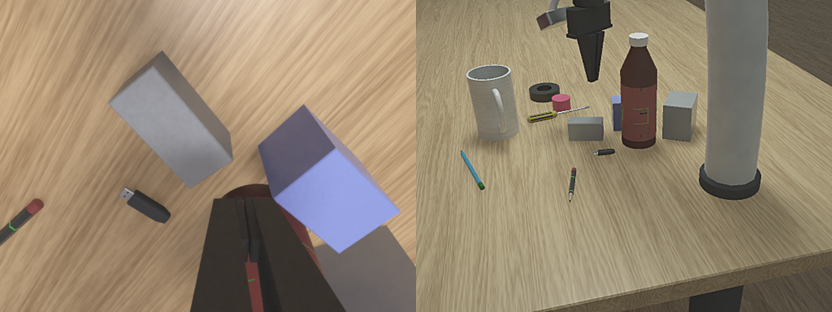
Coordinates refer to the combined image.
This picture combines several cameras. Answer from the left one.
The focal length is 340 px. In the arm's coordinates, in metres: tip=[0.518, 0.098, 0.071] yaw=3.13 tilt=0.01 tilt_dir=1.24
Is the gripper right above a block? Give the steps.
Block: at (174, 121)
Where the gripper would land: (227, 102)
Error right in the picture ≈ -0.027 m
Error up in the picture ≈ 0.004 m
Picture right, in the arm's axes = (cos(yaw), sin(yaw)) = (cos(3.13), sin(3.13)) = (-1.000, 0.012)
Picture up, in the arm's axes = (-sin(yaw), cos(yaw)) = (-0.012, -1.000)
Move = error right × picture right + error up × picture up = -0.027 × (-1.000, 0.012) + 0.004 × (-0.012, -1.000) = (0.027, -0.004) m
Target = tip + move = (0.518, 0.098) + (0.027, -0.004) = (0.545, 0.094) m
Length of the move = √(0.027² + (-0.004)²) = 0.027 m
Lined up (within 0.02 m)? 0.027 ≥ 0.02, so no
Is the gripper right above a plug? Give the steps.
Plug: at (145, 205)
Where the gripper would land: (227, 102)
Error right in the picture ≈ -0.051 m
Error up in the picture ≈ -0.065 m
Picture right, in the arm's axes = (cos(yaw), sin(yaw)) = (cos(3.13), sin(3.13)) = (-1.000, 0.012)
Picture up, in the arm's axes = (-sin(yaw), cos(yaw)) = (-0.012, -1.000)
Move = error right × picture right + error up × picture up = -0.051 × (-1.000, 0.012) + (-0.065) × (-0.012, -1.000) = (0.052, 0.064) m
Target = tip + move = (0.518, 0.098) + (0.052, 0.064) = (0.570, 0.162) m
Length of the move = √(0.052² + 0.064²) = 0.082 m
Lined up (within 0.02 m)? 0.082 ≥ 0.02, so no
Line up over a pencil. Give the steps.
Pencil: at (20, 219)
Where the gripper would land: (227, 102)
Error right in the picture ≈ -0.134 m
Error up in the picture ≈ -0.077 m
Picture right, in the arm's axes = (cos(yaw), sin(yaw)) = (cos(3.13), sin(3.13)) = (-1.000, 0.012)
Picture up, in the arm's axes = (-sin(yaw), cos(yaw)) = (-0.012, -1.000)
Move = error right × picture right + error up × picture up = -0.134 × (-1.000, 0.012) + (-0.077) × (-0.012, -1.000) = (0.135, 0.075) m
Target = tip + move = (0.518, 0.098) + (0.135, 0.075) = (0.653, 0.173) m
Length of the move = √(0.135² + 0.075²) = 0.154 m
Lined up before moving (within 0.02 m)? 0.154 ≥ 0.02, so no
